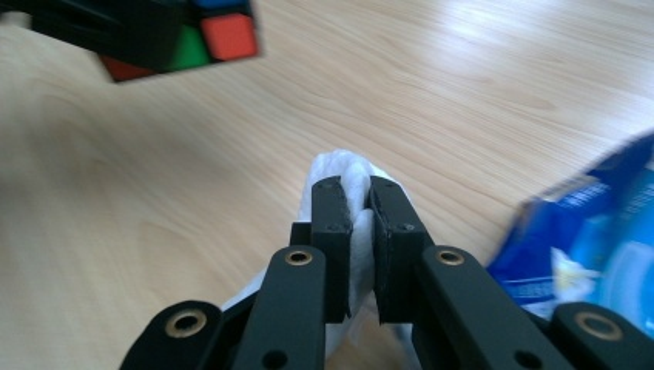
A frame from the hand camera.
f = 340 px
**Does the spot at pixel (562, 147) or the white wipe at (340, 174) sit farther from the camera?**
spot at pixel (562, 147)

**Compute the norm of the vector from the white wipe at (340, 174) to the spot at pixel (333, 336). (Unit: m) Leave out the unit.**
0.05

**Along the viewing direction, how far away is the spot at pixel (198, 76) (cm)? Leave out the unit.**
24

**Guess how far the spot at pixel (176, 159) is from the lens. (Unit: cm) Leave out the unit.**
18

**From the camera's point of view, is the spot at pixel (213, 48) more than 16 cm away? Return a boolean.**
False

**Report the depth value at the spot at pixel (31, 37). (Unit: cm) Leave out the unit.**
29

